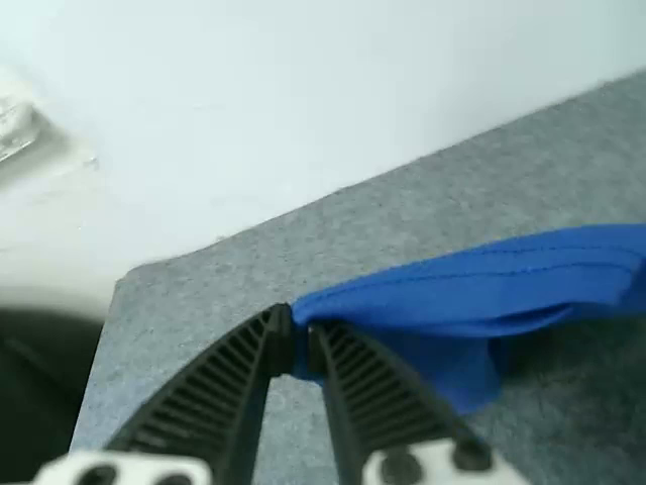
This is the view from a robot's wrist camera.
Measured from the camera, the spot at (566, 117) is 20 inches away.
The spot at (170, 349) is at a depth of 22 inches.
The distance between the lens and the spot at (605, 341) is 14 inches.
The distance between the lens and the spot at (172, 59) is 18 inches.
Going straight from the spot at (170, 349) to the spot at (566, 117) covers 21 inches.
